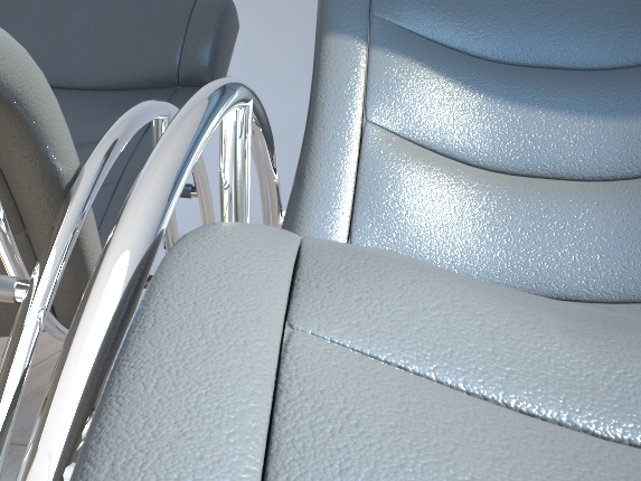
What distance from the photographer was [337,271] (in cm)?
55

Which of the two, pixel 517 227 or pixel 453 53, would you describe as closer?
pixel 517 227

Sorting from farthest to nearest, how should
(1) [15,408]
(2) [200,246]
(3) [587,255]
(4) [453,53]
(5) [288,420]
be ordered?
1. (4) [453,53]
2. (3) [587,255]
3. (1) [15,408]
4. (2) [200,246]
5. (5) [288,420]

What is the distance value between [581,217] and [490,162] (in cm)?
15

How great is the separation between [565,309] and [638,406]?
0.13 m

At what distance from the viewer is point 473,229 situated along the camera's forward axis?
133 cm

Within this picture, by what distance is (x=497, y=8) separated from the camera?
1556 mm

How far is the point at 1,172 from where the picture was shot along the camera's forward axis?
1231mm

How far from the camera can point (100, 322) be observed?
0.56m

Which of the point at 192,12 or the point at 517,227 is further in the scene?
the point at 192,12

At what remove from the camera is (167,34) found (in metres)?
2.26

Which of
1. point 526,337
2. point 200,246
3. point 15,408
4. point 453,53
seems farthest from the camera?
point 453,53

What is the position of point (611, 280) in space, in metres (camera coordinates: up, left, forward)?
(-0.05, -0.37, 1.30)

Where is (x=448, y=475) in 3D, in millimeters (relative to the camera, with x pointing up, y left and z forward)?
(-92, -50, 388)

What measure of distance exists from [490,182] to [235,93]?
21.9 inches

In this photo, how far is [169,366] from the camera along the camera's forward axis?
43 centimetres

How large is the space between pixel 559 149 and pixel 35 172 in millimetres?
711

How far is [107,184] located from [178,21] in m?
0.57

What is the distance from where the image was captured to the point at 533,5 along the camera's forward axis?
5.13ft

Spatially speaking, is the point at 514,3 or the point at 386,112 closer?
the point at 386,112

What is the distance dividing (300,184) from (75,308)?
41 centimetres

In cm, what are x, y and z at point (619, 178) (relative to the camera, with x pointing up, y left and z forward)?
(8, -40, 140)

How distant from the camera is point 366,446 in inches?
15.6
